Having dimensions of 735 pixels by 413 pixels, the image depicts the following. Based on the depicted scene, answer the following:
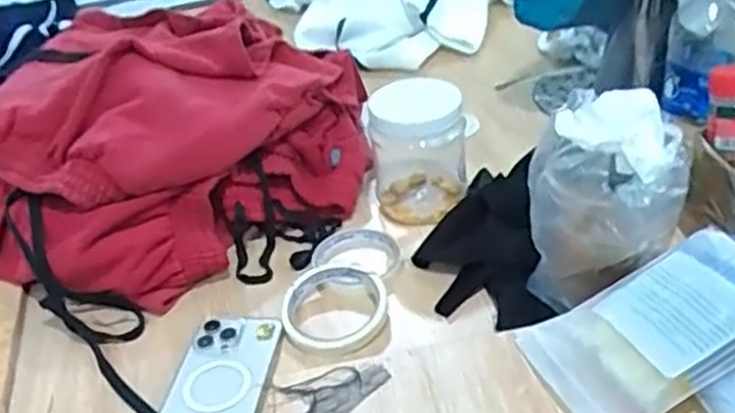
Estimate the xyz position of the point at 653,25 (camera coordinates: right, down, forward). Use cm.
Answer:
(31.7, -20.1, 82.3)

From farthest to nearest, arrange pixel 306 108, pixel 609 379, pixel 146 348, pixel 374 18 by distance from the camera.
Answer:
pixel 374 18, pixel 306 108, pixel 146 348, pixel 609 379

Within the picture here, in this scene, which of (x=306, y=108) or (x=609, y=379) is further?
(x=306, y=108)

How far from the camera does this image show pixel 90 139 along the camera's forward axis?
70.3cm

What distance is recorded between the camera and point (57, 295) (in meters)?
0.679

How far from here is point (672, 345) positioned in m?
0.495

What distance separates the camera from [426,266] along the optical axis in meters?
0.711

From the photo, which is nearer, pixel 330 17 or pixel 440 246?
pixel 440 246

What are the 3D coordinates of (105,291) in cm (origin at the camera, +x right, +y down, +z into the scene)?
(-24.4, 7.9, 68.7)

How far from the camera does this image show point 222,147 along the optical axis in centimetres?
71.1

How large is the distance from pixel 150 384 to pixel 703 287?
17.36 inches

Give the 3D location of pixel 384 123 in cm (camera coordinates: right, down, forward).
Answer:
(1.6, -7.9, 70.5)

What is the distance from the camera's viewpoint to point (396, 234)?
0.761 metres

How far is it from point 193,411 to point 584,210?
0.339 metres

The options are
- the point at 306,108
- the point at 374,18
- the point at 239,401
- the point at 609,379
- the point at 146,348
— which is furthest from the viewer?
the point at 374,18

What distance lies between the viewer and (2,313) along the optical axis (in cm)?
70.7

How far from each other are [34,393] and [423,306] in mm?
349

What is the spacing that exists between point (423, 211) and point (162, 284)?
27.8 cm

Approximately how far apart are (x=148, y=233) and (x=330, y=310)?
7.34 inches

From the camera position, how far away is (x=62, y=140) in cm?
74.0

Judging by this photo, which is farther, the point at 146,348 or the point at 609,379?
the point at 146,348

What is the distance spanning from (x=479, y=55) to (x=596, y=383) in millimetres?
645

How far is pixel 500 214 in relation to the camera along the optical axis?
70.3 centimetres
